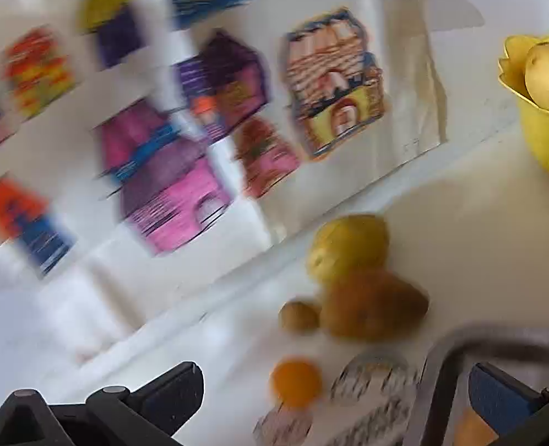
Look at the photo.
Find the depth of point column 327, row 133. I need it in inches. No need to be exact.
12 in
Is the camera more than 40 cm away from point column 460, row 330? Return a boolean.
false
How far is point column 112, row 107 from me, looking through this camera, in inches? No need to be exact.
9 in
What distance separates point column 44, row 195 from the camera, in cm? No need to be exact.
24 cm
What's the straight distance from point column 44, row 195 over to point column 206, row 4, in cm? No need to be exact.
16 cm
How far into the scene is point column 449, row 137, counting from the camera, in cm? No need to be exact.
37 cm
